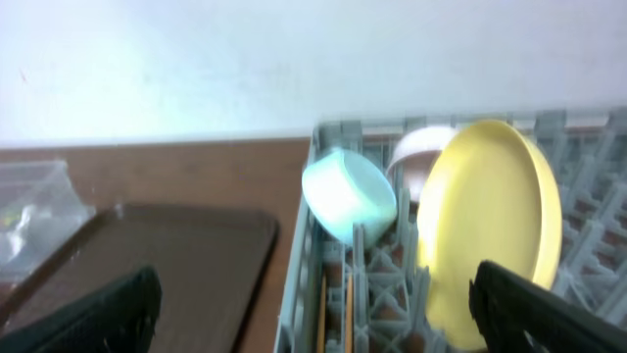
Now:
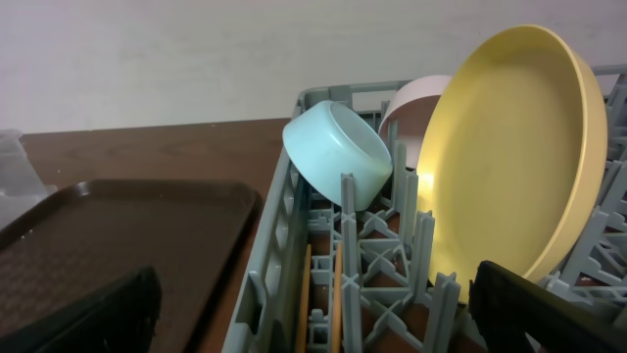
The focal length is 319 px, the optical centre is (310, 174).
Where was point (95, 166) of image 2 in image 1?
[126, 185]
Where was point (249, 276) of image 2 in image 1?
[282, 325]
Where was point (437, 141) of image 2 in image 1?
[437, 190]
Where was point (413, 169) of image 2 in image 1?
[416, 205]
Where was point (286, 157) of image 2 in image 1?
[306, 205]
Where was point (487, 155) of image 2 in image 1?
[478, 214]
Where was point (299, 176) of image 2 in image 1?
[316, 219]
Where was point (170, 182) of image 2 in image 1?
[197, 207]
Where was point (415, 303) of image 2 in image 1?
[415, 333]
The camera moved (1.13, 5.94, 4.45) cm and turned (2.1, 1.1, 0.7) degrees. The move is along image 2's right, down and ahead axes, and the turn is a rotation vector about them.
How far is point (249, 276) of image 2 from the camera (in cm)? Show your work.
Same point in image 1: (282, 325)
Lens distortion: small
With the camera's turn undone = (282, 325) rotated by (-2.1, -1.1, -0.7) degrees = (277, 340)
Parallax in y = 340 - 276 = 64 px
Pixels from centre = 340 - 174 = 166 px
Depth = (focal length * move down - pixels from centre * move ahead) / parallax = (319 * 5.94 - 166 * 4.45) / 64 = (1894.86 - 738.7) / 64 = 1156.16 / 64 = 18.1 cm
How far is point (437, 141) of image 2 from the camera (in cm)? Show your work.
Same point in image 1: (437, 190)
Lens distortion: small
With the camera's turn undone = (437, 190) rotated by (-2.1, -1.1, -0.7) degrees = (431, 200)
Parallax in y = 200 - 141 = 59 px
Pixels from centre = 200 - 174 = 26 px
Depth = (focal length * move down - pixels from centre * move ahead) / parallax = (319 * 5.94 - 26 * 4.45) / 59 = (1894.86 - 115.7) / 59 = 1779.16 / 59 = 30.2 cm
